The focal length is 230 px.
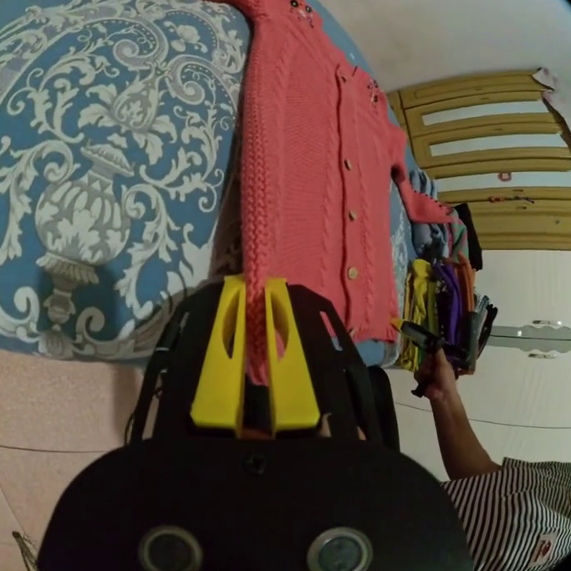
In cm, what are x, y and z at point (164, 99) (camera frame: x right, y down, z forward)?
(-11.3, -18.5, 16.8)

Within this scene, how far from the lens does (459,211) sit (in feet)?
3.717

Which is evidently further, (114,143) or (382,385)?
(382,385)

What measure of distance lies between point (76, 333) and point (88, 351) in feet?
0.060

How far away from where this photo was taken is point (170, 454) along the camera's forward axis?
45mm

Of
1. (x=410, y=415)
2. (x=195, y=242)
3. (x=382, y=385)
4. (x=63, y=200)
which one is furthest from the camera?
(x=410, y=415)

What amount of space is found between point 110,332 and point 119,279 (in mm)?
42

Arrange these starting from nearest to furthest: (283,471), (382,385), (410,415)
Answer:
1. (283,471)
2. (382,385)
3. (410,415)

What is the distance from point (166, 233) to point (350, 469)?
0.663ft

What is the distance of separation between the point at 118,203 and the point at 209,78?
0.638 feet

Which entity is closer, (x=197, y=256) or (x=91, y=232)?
(x=91, y=232)

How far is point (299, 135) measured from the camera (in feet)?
0.959

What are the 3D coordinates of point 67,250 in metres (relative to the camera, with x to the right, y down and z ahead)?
(-0.155, -0.026, 0.120)

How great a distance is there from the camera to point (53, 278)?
11.3cm

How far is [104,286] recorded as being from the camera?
142 mm

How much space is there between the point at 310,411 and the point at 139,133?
0.779ft

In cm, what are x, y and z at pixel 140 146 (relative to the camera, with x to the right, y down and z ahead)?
(-12.3, -12.3, 15.8)

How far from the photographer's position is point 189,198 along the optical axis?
0.199 meters

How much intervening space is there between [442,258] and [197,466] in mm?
1056

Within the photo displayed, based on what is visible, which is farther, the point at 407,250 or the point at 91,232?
the point at 407,250

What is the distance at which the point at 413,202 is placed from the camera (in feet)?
2.762

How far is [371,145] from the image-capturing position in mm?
500

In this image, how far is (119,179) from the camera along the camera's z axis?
0.148 metres
